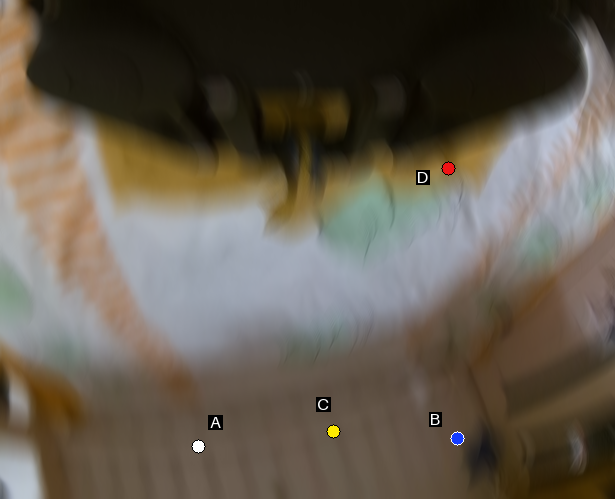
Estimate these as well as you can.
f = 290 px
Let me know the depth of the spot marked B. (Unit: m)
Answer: 0.944
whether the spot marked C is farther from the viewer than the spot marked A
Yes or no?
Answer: Yes.
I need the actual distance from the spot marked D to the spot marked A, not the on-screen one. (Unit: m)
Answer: 1.009
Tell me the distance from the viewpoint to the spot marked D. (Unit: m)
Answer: 0.344
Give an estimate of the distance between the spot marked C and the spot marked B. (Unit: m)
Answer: 0.616
